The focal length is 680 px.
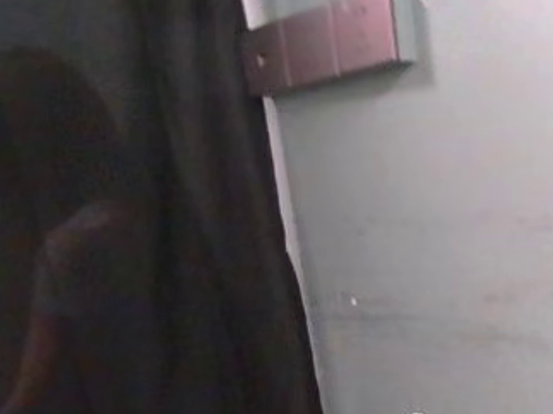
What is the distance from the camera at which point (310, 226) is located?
96.9 cm

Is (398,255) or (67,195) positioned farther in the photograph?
(67,195)

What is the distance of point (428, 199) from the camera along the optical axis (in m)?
0.808

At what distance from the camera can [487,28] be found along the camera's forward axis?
2.366 feet

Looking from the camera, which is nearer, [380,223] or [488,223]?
[488,223]

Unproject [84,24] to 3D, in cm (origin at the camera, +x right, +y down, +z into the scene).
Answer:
(-23.7, -22.8, 91.6)

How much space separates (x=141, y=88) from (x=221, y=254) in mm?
246

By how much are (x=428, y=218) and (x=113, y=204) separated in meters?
0.417

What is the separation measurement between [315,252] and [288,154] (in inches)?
5.69

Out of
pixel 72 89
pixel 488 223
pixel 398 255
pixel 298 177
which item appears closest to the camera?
pixel 488 223

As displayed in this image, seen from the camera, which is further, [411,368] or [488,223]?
[411,368]

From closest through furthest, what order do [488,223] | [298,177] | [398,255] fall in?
[488,223] < [398,255] < [298,177]

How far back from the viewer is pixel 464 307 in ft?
2.588

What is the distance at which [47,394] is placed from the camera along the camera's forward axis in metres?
0.913

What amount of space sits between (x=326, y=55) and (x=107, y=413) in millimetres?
561

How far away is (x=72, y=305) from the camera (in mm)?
921

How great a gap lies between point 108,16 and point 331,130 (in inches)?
12.57

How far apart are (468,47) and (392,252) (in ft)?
0.892

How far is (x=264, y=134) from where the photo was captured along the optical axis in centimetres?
98.2

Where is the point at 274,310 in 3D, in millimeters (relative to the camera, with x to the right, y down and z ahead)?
(-1, 149, 968)

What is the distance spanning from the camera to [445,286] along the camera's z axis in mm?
805

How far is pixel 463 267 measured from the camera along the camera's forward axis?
0.784 meters

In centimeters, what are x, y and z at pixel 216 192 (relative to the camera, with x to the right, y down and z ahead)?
(-8.0, -1.9, 96.6)
